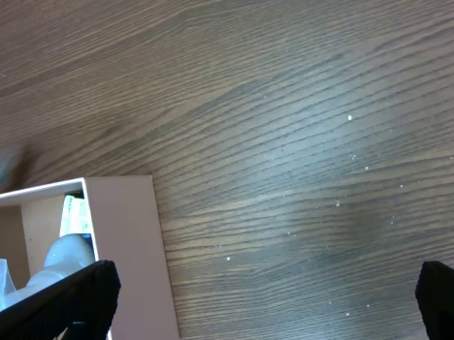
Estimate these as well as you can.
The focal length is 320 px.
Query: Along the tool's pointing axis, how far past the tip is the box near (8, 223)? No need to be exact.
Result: 0.23 meters
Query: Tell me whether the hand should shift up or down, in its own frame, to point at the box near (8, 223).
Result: down
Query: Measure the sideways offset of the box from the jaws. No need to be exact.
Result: left 0.30 meters
